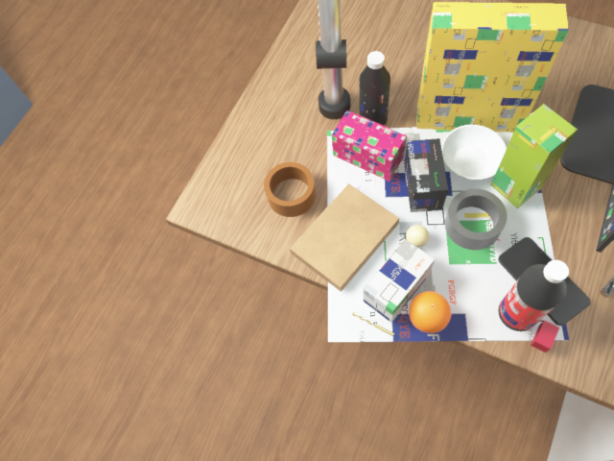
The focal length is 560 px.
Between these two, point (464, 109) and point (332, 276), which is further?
point (464, 109)

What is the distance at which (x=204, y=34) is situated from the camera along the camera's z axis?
2.427m

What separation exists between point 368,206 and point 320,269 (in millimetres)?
157

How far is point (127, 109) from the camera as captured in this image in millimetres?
2289

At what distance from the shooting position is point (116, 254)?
202.0 cm

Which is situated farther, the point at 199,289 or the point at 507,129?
the point at 199,289

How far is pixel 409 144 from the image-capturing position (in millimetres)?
1051

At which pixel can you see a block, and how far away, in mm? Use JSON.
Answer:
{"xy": [545, 336], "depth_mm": 935}

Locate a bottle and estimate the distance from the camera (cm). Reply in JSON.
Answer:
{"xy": [533, 296], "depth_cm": 83.4}

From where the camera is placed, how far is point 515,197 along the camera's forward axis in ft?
3.438

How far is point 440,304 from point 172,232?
1318mm

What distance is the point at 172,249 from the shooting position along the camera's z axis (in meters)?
2.009

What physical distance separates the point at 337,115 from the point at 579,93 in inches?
19.96

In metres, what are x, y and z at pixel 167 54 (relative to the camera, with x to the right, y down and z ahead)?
(-0.600, -0.757, 2.397)

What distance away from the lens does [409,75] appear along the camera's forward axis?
122.3 centimetres

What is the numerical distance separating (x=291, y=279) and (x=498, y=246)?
985 millimetres

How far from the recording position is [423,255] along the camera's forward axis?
964mm

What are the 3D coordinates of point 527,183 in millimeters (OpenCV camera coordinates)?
(392, -83, 991)

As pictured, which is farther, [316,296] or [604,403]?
[316,296]
